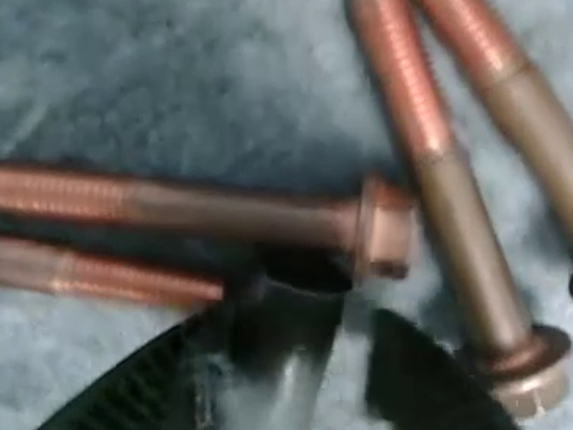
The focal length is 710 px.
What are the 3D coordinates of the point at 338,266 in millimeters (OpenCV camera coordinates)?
(9, 9, 118)

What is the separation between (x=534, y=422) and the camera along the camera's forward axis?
0.431 ft

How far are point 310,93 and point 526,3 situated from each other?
0.120 feet

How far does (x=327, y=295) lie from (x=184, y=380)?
0.082 ft

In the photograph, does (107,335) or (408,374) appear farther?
(107,335)

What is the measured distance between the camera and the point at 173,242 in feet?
0.41

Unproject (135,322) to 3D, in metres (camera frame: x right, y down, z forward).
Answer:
(-0.028, 0.020, 0.130)

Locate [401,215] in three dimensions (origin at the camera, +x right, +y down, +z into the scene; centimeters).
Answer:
(1.8, 0.0, 10.9)

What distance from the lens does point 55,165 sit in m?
0.12

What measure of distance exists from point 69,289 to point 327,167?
0.05 m

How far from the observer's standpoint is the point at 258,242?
0.385 ft

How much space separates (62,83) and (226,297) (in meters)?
0.04

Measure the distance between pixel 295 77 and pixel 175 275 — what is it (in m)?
0.04

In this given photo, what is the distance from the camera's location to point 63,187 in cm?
11.6

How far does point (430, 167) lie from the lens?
0.11 meters

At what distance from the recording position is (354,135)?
0.12 metres

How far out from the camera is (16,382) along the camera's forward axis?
0.13 m

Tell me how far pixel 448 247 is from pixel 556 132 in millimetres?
24

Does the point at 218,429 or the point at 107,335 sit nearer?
the point at 218,429

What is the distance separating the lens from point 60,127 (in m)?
0.12
